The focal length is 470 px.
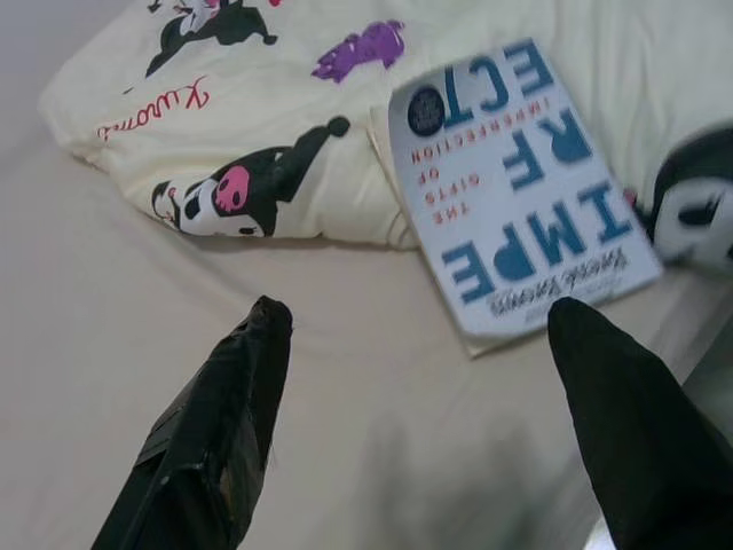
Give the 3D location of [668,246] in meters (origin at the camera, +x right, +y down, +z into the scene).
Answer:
(0.201, -0.020, 0.316)

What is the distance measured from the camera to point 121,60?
0.66 meters

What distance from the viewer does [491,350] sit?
1.085 ft

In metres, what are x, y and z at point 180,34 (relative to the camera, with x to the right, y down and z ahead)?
(-0.256, -0.329, 0.639)

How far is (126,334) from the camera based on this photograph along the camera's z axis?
0.46 metres

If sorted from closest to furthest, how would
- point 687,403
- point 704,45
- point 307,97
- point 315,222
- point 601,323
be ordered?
1. point 687,403
2. point 601,323
3. point 704,45
4. point 315,222
5. point 307,97

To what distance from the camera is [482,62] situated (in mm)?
343

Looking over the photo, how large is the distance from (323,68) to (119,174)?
263mm

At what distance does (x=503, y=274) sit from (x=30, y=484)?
1.414ft

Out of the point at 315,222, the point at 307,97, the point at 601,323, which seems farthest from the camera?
the point at 307,97

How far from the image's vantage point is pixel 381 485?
1.024 feet

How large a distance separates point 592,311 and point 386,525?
25.4 centimetres

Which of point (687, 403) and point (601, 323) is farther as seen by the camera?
point (601, 323)

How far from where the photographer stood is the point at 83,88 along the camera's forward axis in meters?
0.66

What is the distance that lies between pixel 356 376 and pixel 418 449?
7.0cm

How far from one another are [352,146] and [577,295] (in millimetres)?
200

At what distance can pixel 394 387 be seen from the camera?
338mm

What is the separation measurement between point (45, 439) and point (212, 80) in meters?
0.42

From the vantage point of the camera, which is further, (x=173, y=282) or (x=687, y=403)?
(x=173, y=282)

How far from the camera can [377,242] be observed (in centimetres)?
39.9

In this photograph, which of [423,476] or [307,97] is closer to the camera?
[423,476]

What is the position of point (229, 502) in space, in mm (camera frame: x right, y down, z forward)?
(-20, 33, 69)

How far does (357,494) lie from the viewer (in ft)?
1.03
